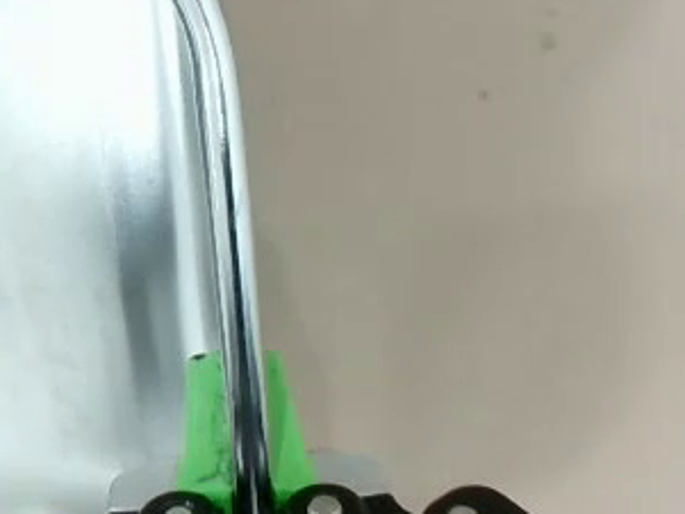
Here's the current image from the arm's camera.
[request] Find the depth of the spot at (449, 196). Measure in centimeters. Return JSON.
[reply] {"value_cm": 27.2}
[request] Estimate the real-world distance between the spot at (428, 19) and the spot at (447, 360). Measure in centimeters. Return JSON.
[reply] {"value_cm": 12.4}
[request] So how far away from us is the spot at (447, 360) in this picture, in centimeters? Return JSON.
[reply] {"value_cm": 30.1}
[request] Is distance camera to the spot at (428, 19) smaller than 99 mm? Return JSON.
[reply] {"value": false}
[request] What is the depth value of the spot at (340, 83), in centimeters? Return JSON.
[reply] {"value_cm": 25.3}
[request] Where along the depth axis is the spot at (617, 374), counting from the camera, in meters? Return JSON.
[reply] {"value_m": 0.306}
